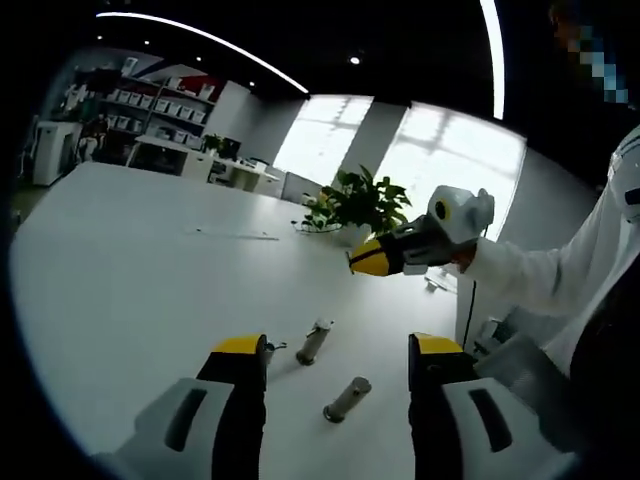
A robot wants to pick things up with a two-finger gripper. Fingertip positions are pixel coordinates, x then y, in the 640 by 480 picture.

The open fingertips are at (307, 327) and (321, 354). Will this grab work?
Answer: Yes

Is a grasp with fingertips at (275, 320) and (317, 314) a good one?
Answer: No

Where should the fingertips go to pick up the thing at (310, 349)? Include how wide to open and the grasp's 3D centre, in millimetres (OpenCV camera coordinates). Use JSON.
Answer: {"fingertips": [[305, 329], [319, 353]], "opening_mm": 42, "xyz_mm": [-27, 117, 238]}

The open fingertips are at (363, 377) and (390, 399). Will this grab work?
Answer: No

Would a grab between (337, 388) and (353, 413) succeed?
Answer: Yes

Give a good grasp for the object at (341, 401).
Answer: [[331, 387], [362, 412]]

